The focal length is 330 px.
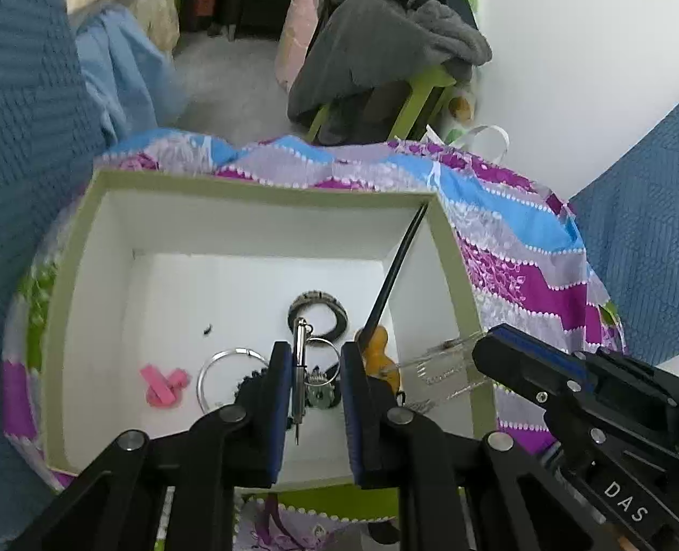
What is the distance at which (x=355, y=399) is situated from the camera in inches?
3.39

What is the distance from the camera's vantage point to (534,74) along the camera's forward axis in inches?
23.58

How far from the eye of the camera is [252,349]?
249 millimetres

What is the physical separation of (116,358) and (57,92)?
0.209m

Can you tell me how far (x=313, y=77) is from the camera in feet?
2.452

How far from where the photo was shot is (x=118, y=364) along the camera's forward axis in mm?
203

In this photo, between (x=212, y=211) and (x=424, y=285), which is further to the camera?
(x=424, y=285)

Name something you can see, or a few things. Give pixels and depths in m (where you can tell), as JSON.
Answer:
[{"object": "dark braided bracelet", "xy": [319, 311]}, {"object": "thin silver hoop", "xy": [232, 376]}, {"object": "pink hair clip", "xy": [163, 384], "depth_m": 0.208}, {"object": "orange wooden knob", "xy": [375, 351], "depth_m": 0.254}, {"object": "thin black stick", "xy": [392, 273], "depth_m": 0.240}]

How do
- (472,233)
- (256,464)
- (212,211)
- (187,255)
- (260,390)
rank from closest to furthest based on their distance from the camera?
(256,464)
(260,390)
(212,211)
(187,255)
(472,233)

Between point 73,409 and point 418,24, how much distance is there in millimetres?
783

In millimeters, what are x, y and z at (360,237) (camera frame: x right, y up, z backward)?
(17, 30, -267)

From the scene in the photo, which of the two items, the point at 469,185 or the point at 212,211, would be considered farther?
the point at 469,185

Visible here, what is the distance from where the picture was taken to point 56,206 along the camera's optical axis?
0.181 metres

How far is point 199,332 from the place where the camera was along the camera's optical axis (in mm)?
242

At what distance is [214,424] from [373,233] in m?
0.212

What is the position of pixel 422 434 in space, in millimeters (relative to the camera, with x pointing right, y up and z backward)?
(20, -38, -71)

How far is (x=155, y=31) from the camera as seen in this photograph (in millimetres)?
428

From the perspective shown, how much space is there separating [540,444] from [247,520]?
322mm
